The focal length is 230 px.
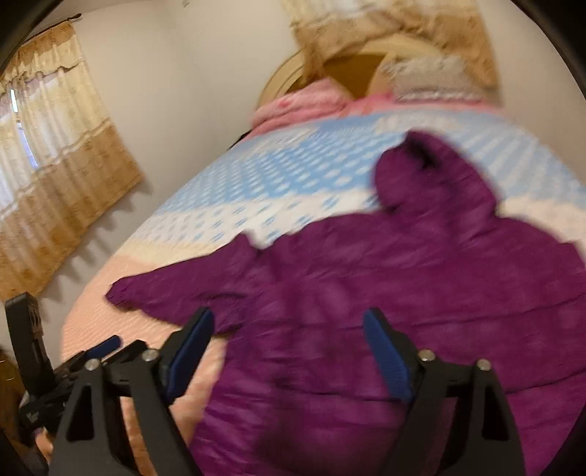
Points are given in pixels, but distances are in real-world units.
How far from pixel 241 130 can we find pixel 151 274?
5.986 feet

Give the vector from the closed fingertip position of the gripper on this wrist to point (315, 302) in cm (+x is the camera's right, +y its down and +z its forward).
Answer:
(2.1, 0.7, 5.7)

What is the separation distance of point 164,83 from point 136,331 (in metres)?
2.120

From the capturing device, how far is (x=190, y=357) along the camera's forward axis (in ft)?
0.243

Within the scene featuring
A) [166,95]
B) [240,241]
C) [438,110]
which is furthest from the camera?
[166,95]

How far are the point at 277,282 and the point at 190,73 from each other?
2.323m

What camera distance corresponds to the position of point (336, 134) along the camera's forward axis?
658 millimetres

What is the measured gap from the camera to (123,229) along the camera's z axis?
1.318 m

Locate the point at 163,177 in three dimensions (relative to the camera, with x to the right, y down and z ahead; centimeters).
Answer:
(-101.9, -60.2, 155.5)

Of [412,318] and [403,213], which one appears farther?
[403,213]

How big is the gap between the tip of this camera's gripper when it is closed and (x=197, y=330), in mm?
60

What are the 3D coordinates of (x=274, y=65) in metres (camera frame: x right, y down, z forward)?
(-0.109, -1.395, 1.256)

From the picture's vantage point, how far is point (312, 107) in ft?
3.404

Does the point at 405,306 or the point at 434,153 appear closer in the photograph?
the point at 405,306

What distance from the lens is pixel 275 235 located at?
32.5 cm

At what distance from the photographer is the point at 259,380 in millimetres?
143

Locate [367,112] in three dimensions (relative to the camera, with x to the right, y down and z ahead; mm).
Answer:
(359, -638, 845)

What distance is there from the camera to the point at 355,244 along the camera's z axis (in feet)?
0.737

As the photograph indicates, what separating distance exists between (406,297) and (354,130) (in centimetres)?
65.4

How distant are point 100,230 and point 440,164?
1.805 metres

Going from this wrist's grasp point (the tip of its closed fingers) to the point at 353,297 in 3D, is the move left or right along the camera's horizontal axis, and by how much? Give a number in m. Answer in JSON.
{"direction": "right", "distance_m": 0.053}

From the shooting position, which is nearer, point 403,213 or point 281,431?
point 281,431

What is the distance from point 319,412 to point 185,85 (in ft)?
7.822

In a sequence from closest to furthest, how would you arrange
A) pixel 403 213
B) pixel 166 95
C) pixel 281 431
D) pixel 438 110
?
pixel 281 431
pixel 403 213
pixel 438 110
pixel 166 95

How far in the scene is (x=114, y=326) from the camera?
0.294m

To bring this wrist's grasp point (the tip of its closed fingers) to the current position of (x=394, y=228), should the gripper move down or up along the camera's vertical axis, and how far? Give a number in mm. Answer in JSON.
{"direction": "up", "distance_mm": 61}

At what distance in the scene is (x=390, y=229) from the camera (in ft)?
0.732
